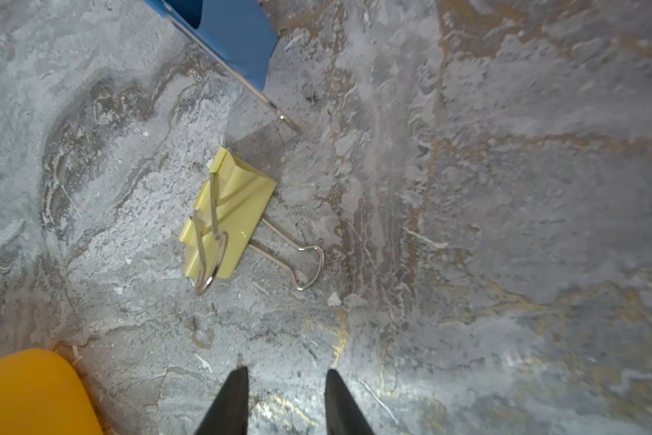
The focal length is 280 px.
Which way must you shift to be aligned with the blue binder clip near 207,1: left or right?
left
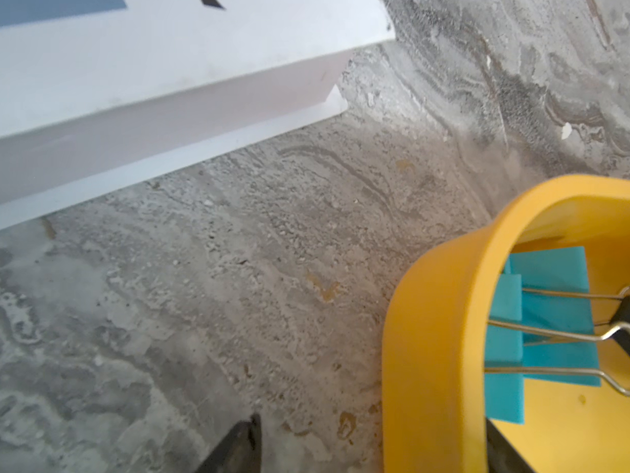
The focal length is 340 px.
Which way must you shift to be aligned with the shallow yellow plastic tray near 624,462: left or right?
right
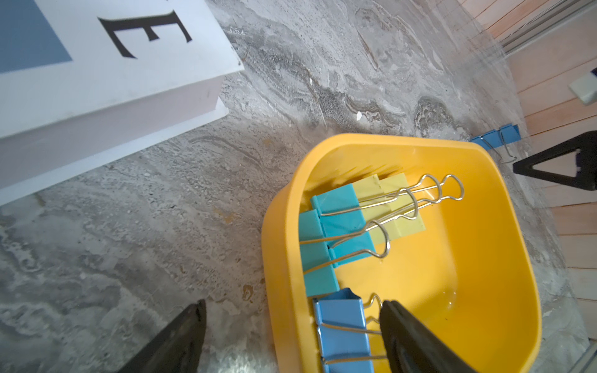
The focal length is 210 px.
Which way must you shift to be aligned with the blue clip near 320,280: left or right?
right
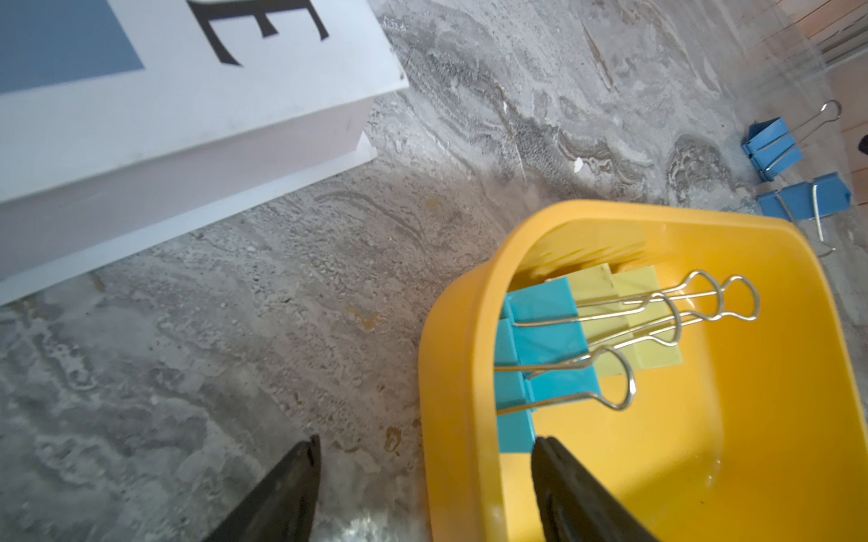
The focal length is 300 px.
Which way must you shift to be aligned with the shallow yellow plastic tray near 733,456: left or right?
right
